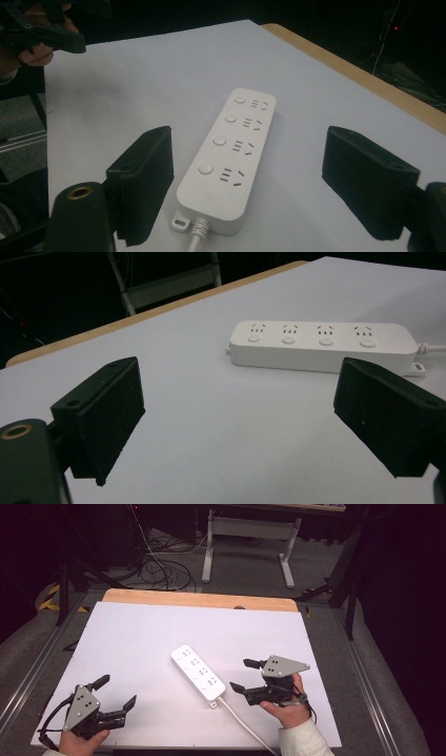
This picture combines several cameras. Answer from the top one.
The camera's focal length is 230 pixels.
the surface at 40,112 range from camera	43 centimetres
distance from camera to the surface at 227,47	52 centimetres
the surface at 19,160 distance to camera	110 centimetres
